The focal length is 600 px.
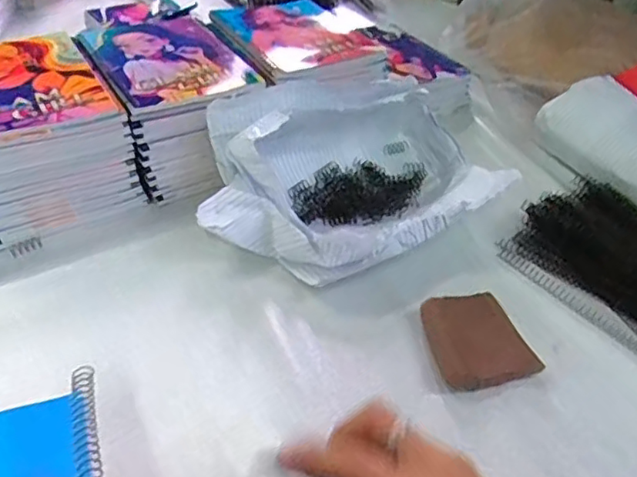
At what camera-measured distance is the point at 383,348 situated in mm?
527

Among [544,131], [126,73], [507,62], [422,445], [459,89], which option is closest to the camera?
[422,445]

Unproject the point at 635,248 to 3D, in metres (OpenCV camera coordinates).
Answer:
(0.324, 0.011, 0.613)

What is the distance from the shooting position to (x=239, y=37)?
0.73 m

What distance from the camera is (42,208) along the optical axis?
59.2cm

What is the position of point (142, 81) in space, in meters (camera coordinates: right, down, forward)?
(-0.185, -0.165, 0.630)

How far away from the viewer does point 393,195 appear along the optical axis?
691 millimetres

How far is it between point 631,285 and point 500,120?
346 mm

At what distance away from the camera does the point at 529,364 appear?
20.12 inches

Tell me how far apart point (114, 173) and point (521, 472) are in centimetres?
46.8

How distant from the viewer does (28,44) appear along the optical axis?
26.72 inches

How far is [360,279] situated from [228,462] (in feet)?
0.74

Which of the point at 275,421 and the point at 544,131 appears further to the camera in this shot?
the point at 544,131

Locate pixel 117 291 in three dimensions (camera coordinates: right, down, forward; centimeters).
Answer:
(-18.8, 4.9, 55.9)

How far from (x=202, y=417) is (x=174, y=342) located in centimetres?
7.9

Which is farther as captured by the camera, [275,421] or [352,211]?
[352,211]

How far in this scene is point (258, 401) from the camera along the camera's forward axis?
0.48 metres

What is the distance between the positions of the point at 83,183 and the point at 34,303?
13.2 cm

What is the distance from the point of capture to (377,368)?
50.9 centimetres

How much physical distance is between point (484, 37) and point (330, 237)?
0.57 metres

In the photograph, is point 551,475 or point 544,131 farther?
point 544,131

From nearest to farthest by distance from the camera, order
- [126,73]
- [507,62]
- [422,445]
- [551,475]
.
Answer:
[422,445] → [551,475] → [126,73] → [507,62]

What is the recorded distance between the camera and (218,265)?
0.59 meters
